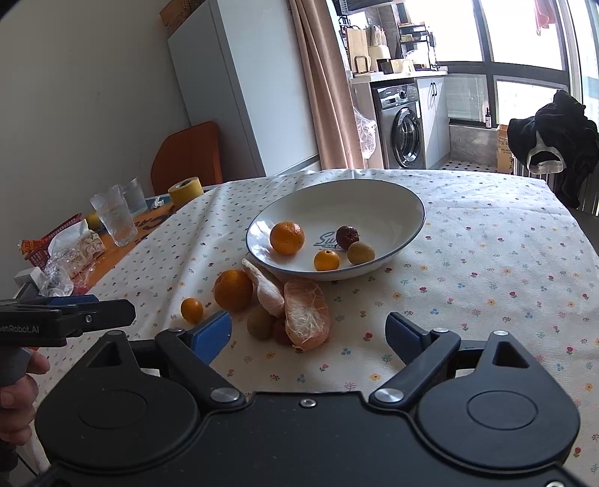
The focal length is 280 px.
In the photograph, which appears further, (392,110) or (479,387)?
(392,110)

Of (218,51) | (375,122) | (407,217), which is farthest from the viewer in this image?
(375,122)

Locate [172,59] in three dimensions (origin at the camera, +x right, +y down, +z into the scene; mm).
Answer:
(-717, -1002, 1102)

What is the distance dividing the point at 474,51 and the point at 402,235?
275.1cm

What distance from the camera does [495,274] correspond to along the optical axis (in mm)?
229

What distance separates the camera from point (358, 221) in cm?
35.6

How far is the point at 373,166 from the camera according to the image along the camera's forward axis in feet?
5.084

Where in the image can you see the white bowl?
(407,232)

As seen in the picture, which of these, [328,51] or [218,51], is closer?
[218,51]

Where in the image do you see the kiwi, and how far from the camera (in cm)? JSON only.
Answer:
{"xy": [261, 321], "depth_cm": 23.3}

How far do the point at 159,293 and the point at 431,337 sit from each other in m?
0.341

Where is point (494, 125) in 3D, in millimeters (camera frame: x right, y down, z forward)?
(1777, -1170, 2019)

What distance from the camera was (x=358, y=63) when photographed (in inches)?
57.33

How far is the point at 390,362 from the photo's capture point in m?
0.191

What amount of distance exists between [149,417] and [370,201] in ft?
1.172

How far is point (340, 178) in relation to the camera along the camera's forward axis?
0.521 m

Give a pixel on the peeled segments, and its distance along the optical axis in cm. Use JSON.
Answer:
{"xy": [306, 318], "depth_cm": 21.2}

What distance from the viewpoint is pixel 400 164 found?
1790 mm

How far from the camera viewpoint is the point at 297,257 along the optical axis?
32.1cm

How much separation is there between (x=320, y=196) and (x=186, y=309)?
0.237 m
